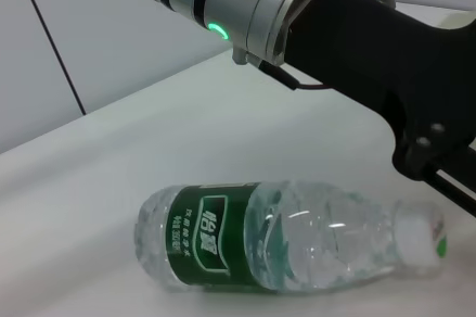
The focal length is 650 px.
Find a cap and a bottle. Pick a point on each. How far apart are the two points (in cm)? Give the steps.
Cap: pixel (420, 225), depth ≈ 32.4 cm
Bottle: pixel (285, 236), depth ≈ 35.0 cm
Offset in the image plane ≈ 6.4 cm
Depth offset = 35.0 - 32.4 = 2.6 cm
Straight-line distance = √(offset in the image plane² + depth offset²) = √(6.4² + 2.6²) = 6.9 cm
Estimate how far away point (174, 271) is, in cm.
38.6
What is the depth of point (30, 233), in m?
0.564
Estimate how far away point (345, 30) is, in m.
0.309
